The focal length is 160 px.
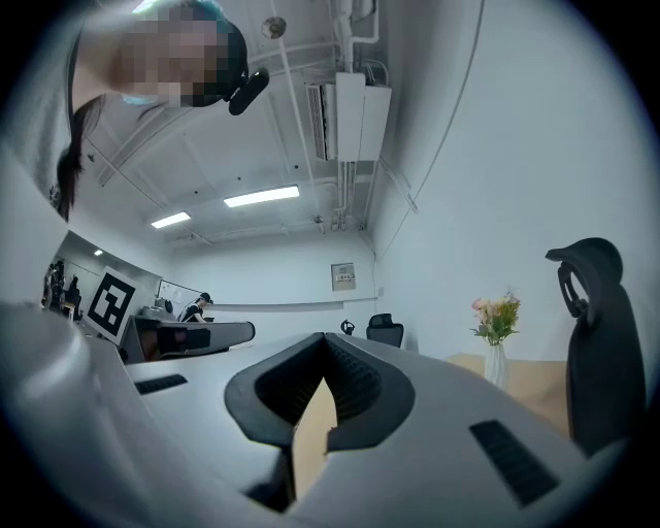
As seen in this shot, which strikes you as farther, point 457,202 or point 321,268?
point 321,268

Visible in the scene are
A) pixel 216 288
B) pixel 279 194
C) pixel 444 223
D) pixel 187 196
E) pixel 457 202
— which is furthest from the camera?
pixel 216 288

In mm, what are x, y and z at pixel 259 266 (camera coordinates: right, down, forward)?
(-1487, 147, 3254)

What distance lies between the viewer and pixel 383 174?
2046 mm

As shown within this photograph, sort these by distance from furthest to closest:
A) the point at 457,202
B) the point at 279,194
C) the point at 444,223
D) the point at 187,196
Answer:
the point at 187,196
the point at 279,194
the point at 444,223
the point at 457,202

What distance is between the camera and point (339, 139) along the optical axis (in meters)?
1.446

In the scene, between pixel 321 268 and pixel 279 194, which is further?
pixel 321 268

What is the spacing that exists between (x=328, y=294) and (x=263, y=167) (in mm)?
2552

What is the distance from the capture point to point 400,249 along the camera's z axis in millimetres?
1886

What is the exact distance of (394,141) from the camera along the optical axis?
5.137 ft

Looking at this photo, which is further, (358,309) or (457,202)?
(358,309)

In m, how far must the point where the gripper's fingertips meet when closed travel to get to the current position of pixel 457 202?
1.229

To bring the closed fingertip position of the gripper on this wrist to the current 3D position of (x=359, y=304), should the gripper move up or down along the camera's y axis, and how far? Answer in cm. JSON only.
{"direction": "down", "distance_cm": 80.5}

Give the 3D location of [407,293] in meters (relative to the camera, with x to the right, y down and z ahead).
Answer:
(0.982, 0.408, 1.743)

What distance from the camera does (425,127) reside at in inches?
36.75

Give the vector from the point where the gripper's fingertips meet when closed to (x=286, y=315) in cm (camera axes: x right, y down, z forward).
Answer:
(-80.7, 104.8, 283.9)

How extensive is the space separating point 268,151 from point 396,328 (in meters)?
2.992

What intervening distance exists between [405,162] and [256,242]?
10.851ft

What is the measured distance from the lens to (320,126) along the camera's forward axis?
1335 mm

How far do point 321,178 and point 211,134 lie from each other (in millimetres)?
1819

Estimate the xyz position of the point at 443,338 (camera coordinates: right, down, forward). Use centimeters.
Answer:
(97.9, 66.2, 103.9)

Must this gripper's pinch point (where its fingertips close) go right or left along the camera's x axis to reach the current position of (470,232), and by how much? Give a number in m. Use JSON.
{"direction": "right", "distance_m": 0.902}

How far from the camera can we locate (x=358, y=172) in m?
2.266

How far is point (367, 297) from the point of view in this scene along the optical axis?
113.49 inches

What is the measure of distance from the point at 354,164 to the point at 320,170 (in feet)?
2.063

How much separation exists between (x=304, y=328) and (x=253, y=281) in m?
1.485

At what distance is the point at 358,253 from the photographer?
10.513 feet
